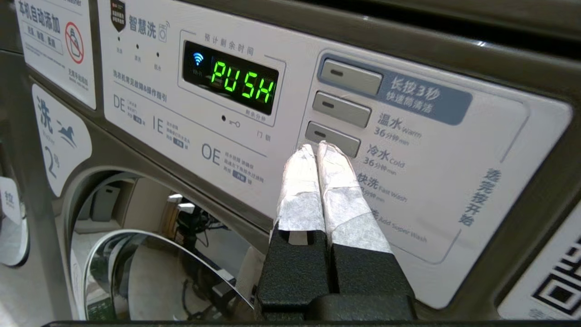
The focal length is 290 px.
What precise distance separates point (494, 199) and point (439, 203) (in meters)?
0.021

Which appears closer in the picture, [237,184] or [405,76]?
[405,76]

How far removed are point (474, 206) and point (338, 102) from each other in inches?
3.00

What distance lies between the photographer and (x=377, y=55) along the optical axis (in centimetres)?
12.8

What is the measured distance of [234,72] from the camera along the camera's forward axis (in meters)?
0.167

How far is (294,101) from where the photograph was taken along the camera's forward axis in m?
0.153

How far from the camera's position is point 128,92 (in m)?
0.225

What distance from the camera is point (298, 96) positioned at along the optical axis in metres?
0.151

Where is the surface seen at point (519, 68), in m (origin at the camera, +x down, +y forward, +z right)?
(-0.035, 0.106, 0.085)

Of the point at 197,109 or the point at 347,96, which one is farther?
the point at 197,109

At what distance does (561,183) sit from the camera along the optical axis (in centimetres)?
10.9

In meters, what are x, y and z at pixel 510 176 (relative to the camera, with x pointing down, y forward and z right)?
(0.005, 0.116, 0.090)

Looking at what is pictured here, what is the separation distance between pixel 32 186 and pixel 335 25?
0.594 m

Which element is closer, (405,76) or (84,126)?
(405,76)

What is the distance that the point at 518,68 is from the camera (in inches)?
4.18

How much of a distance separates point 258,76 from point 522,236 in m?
0.144

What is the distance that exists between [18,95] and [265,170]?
0.459m

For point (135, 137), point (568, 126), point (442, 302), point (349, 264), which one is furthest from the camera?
point (135, 137)

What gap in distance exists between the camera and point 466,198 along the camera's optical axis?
127 mm

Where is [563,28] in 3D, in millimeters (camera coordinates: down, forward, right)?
(-46, 98, 94)

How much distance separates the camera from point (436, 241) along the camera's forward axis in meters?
0.139

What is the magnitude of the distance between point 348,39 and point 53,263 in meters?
0.715

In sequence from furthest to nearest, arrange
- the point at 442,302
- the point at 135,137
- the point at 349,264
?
the point at 135,137, the point at 442,302, the point at 349,264
